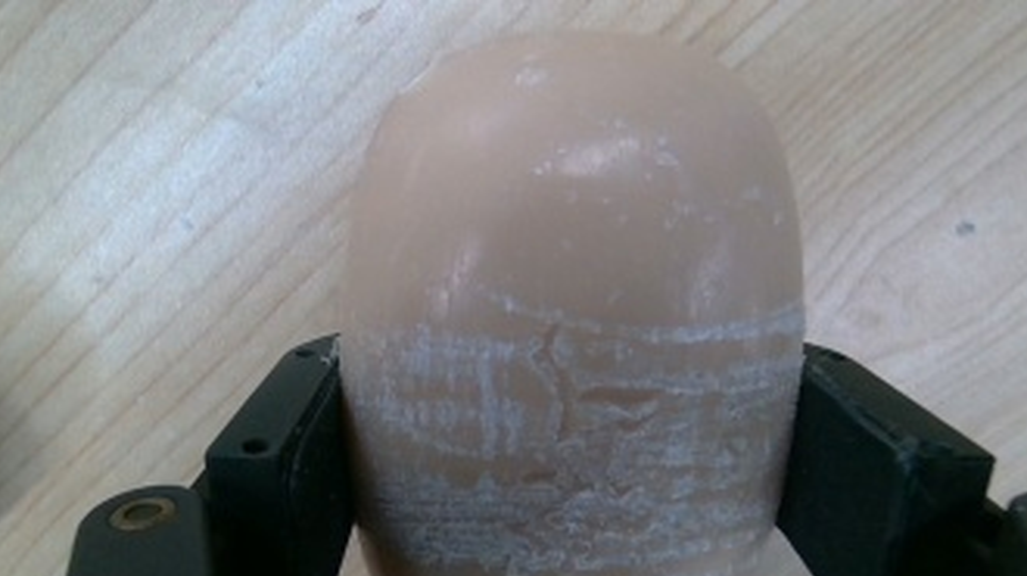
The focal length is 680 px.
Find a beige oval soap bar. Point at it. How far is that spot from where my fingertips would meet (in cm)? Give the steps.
Where the fingertips would meet: pixel (552, 386), depth ≈ 11.2 cm
Beige oval soap bar: pixel (571, 334), depth ≈ 6.2 cm
Forward = object depth − fingertip depth = 6.2 − 11.2 = -5.0 cm
Right of the fingertips ≈ -0.3 cm
Down from the fingertips ≈ -0.6 cm
Total distance = √(forward² + right² + down²) = √((-5.0)² + (-0.3)² + (-0.6)²) = 5.0 cm
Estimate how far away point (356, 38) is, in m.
0.105
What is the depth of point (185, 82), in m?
0.106
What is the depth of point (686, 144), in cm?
6.4
